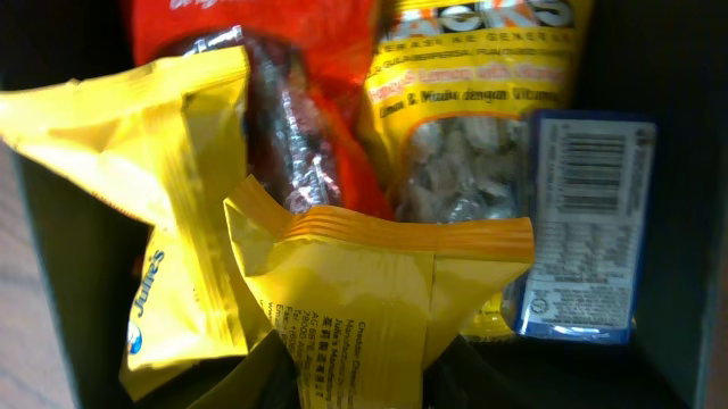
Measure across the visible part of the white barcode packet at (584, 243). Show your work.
True span: about 7.4 cm
Opposite edges: (578, 340), (593, 113)
Span in pixels = sqrt((593 - 578)^2 + (340 - 113)^2) = 227 px
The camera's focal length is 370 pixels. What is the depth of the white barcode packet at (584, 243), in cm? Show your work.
Distance from the camera = focal length * true span / span in pixels = 370 * 7.4 / 227 = 12.1 cm
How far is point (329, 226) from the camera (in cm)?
7.6
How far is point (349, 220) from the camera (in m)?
0.078
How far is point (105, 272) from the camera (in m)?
0.126
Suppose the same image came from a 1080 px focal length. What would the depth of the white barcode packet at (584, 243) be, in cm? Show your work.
Distance from the camera = focal length * true span / span in pixels = 1080 * 7.4 / 227 = 35.2 cm
